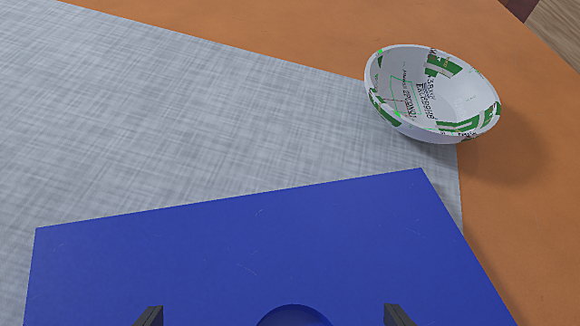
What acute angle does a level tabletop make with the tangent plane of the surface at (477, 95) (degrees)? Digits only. 60
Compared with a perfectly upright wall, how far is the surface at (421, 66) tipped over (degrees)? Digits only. 37
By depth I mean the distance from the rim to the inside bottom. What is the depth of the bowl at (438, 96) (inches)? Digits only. 0.8
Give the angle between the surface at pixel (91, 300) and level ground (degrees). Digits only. 0
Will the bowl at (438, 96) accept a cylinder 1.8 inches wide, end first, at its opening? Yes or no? Yes.
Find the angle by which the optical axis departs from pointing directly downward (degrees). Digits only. 39
